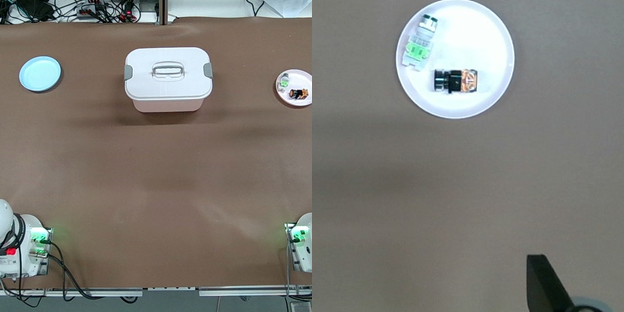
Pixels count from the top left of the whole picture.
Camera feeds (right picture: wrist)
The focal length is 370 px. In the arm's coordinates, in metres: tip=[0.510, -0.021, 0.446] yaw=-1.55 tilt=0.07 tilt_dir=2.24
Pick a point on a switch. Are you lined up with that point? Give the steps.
Switch: at (457, 81)
Spot straight below the gripper: (447, 121)
Offset right in the image ≈ 0.017 m
Offset up in the image ≈ 0.066 m
Image right, in the arm's axes = (cos(yaw), sin(yaw)) = (cos(-1.55), sin(-1.55)) = (0.021, -1.000)
Image up, in the arm's axes = (-sin(yaw), cos(yaw)) = (1.000, 0.021)
Move = offset right × image right + offset up × image up = 0.017 × (0.021, -1.000) + 0.066 × (1.000, 0.021) = (0.066, -0.016) m
New position = tip + move = (0.510, -0.021) + (0.066, -0.016) = (0.576, -0.037) m
Length of the move = √(0.066² + (-0.016)²) = 0.068 m
Lined up (within 0.02 m)? 0.068 ≥ 0.02, so no
